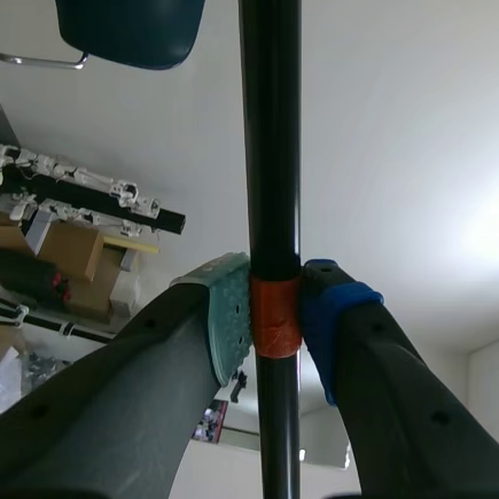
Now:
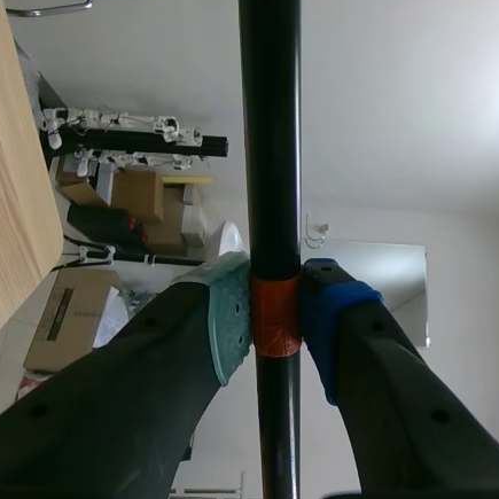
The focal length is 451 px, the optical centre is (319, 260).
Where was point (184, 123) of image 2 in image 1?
[144, 192]
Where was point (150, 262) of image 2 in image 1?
[66, 333]
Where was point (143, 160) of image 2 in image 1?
[89, 217]
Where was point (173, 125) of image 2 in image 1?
[132, 192]
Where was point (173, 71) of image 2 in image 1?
[147, 141]
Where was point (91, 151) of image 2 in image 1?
[32, 197]
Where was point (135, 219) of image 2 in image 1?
[61, 276]
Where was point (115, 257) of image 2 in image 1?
[26, 320]
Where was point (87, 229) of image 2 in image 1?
[2, 276]
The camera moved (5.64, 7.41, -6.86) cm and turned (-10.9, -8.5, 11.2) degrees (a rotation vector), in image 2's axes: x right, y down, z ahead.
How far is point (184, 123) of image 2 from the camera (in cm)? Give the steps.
Match in image 1: (144, 192)
Lens distortion: small
Corrected for the turn = (144, 192) rotated by (10.9, 8.5, -11.2) degrees = (194, 136)
Shift in y = 136 - 123 = 13 px
Pixels from centre = 136 - 260 = -124 px
Depth = (focal length × move down - pixels from centre × move ahead) / shift = (451 × 7.41 - (-124) × (-6.86)) / 13 = (3341.91 - 850.64) / 13 = 2491.27 / 13 = 191.6 cm
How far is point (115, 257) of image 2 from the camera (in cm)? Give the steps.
Match in image 1: (26, 320)
Lens distortion: too large to triangulate
Depth by eye ≈ 161.4 cm
